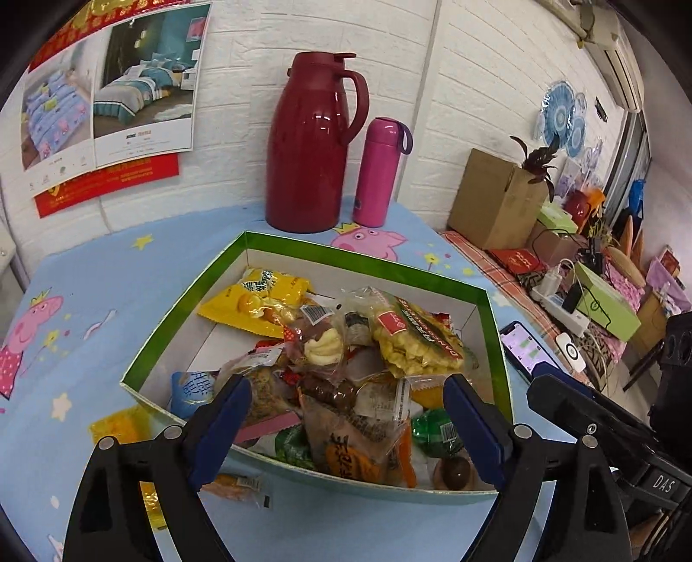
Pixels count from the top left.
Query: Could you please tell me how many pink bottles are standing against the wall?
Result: Just one
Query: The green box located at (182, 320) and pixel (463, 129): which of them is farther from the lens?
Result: Pixel (463, 129).
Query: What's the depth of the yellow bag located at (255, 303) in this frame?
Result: Around 8.9 inches.
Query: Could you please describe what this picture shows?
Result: An open box of assorted packaged snacks sits on a blue patterned tablecloth in front of a white brick wall, with the black arms of a gripper in the foreground.
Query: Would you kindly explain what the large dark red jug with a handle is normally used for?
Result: It is normally used for keeping drinks or water hot and pouring them.
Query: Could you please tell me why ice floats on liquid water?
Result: Ice floats because it is less dense than liquid water.
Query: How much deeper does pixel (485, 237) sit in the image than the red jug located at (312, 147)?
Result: Around 11.0 inches.
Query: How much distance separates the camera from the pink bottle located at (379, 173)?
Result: Around 15.7 inches.
